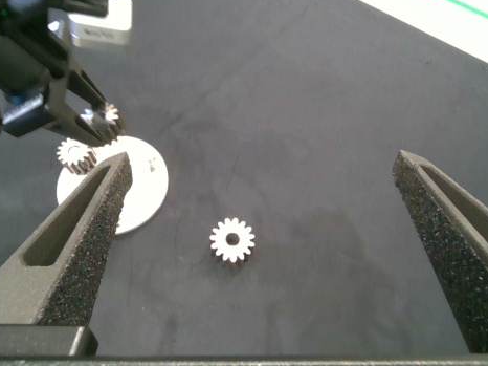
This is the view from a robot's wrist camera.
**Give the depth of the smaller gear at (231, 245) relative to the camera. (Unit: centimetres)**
About 40.1 centimetres

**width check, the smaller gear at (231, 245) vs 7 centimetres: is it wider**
No

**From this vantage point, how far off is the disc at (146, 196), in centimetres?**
About 42.5 centimetres

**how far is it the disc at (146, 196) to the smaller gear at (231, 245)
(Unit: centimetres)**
About 12.3 centimetres

